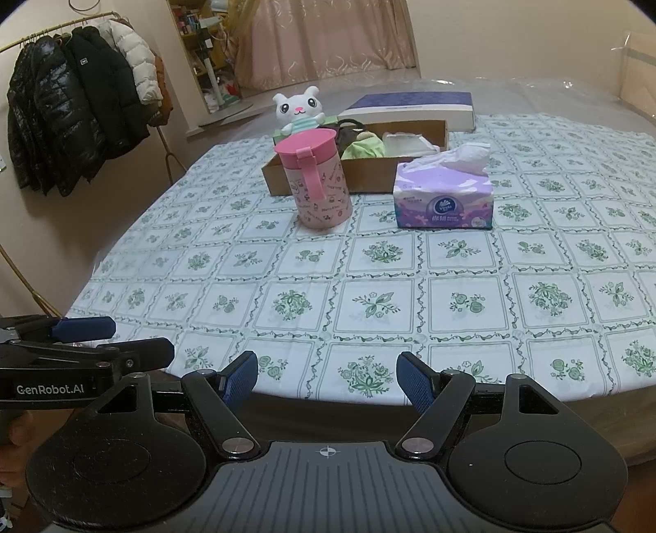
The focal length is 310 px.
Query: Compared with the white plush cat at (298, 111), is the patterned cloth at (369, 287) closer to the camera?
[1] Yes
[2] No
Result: 1
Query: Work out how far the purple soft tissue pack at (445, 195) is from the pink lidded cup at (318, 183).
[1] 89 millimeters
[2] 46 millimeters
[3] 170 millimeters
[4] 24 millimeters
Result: 3
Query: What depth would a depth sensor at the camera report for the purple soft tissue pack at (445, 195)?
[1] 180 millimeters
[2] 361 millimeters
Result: 2
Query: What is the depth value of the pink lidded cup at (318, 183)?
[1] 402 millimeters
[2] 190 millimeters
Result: 1
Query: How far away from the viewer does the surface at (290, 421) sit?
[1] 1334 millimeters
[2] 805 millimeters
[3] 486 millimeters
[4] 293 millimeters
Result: 4
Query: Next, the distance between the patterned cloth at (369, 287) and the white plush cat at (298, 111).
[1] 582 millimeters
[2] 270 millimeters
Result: 1
